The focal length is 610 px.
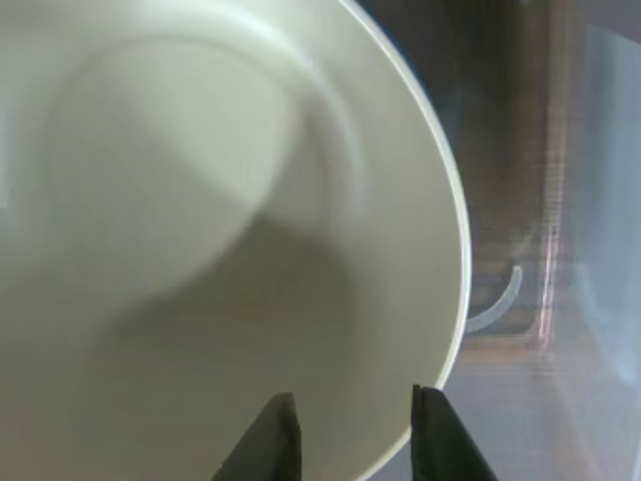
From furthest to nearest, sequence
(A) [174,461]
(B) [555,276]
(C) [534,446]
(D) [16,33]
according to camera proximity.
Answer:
(C) [534,446], (B) [555,276], (A) [174,461], (D) [16,33]

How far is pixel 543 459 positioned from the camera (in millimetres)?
258

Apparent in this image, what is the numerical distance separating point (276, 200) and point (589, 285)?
11.6 cm

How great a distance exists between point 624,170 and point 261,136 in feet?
0.39

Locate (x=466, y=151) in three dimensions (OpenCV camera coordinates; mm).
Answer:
(49, -30, 203)

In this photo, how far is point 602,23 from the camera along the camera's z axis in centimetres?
17.8

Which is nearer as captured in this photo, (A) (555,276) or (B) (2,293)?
(B) (2,293)

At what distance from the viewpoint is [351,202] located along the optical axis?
0.611ft

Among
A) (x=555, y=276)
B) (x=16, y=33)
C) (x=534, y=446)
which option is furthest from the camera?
(x=534, y=446)

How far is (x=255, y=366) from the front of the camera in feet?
0.66

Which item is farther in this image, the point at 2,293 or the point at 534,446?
the point at 534,446

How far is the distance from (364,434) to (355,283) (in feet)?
0.15

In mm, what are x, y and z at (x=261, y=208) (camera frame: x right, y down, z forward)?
(-19, -11, 198)

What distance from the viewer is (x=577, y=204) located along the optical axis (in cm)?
20.5

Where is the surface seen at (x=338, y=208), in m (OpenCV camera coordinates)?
(0.006, -0.010, 0.190)

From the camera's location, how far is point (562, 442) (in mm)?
252

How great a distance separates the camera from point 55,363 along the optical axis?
0.20 m

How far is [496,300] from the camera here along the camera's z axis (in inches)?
8.92

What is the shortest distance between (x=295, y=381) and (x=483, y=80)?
0.368ft

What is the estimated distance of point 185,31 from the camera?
0.573ft

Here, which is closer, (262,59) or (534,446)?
(262,59)

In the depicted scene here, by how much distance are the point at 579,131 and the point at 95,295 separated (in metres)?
0.17
